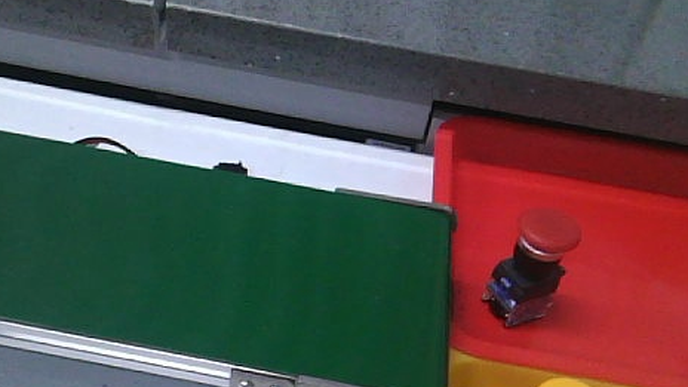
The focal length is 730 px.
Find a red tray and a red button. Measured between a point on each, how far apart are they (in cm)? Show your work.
Red tray: pixel (659, 309), depth ≈ 51.4 cm
Red button: pixel (547, 230), depth ≈ 44.5 cm
Difference in the image plane ≈ 11.3 cm
Depth difference = 51.4 - 44.5 = 6.9 cm
Distance = √(difference in the image plane² + depth difference²) = √(11.3² + 6.9²) = 13.2 cm
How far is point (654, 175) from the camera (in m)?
0.590
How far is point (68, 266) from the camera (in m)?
0.405
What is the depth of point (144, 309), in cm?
38.9
